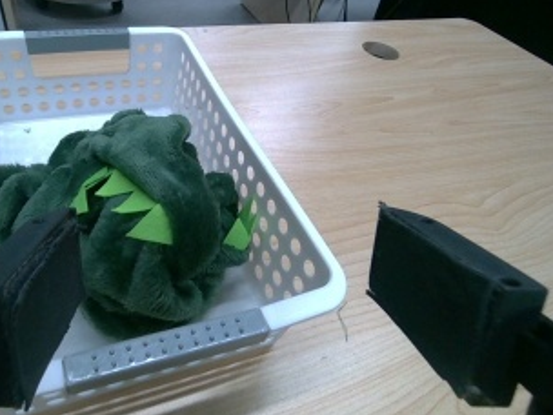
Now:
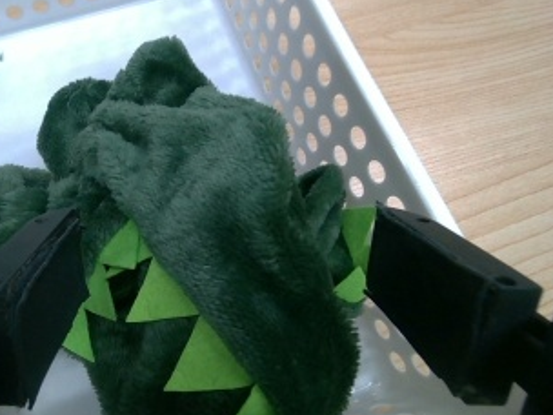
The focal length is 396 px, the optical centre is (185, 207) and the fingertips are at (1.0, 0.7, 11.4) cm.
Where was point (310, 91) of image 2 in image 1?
[219, 145]
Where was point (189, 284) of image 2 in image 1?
[131, 164]
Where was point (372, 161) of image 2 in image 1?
[258, 183]
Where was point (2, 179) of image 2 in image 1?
[25, 166]
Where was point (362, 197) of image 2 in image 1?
[249, 197]
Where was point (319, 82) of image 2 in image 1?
[229, 146]
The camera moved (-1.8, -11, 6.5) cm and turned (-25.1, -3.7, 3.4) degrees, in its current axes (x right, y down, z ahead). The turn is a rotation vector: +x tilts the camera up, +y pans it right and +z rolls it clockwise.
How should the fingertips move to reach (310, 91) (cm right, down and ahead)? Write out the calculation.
Match in image 1: (219, 145)
Lens distortion: small
With the camera's turn undone = (219, 145) rotated by (25.1, 3.7, -3.4) degrees = (244, -65)
Parallax in y = -65 − 91 = -156 px
Pixels from centre = -65 − 207 = -272 px
Depth = (focal length × move down − pixels from centre × move ahead) ÷ parallax = (396 × (-11) − (-272) × 6.5) ÷ (-156) = (-4356 − (-1768)) ÷ (-156) = -2588 ÷ (-156) = 16.6 cm
Right of the camera = (x − centre x) × depth ÷ focal length = (310 − 185) × 16.6 ÷ 396 = 5.2 cm
Down from the camera = (y − centre y) × depth ÷ focal length = (91 − 207) × 16.6 ÷ 396 = -4.9 cm
From the fingertips = (right, down, depth) − fingertips = (5.2, -4.9, 16.6) − (1.0, 0.7, 11.4) = (4.2, -5.6, 5.2) cm
Between the fingers? no
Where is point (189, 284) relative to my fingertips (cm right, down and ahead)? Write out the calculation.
Match in image 1: (131, 164)
Lens distortion: small
With the camera's turn undone = (131, 164) rotated by (25.1, 3.7, -3.4) degrees = (142, -29)
Parallax in y = -29 − 284 = -313 px
Pixels from centre = -29 − 207 = -236 px
Depth = (focal length × move down − pixels from centre × move ahead) ÷ parallax = (396 × (-11) − (-236) × 6.5) ÷ (-313) = (-4356 − (-1534)) ÷ (-313) = -2822 ÷ (-313) = 9.0 cm
Right of the camera = (x − centre x) × depth ÷ focal length = (189 − 185) × 9.0 ÷ 396 = 0.1 cm
Down from the camera = (y − centre y) × depth ÷ focal length = (284 − 207) × 9.0 ÷ 396 = 1.8 cm
From the fingertips = (right, down, depth) − fingertips = (0.1, 1.8, 9.0) − (1.0, 0.7, 11.4) = (-0.9, 1.1, -2.4) cm
Between the fingers? maybe
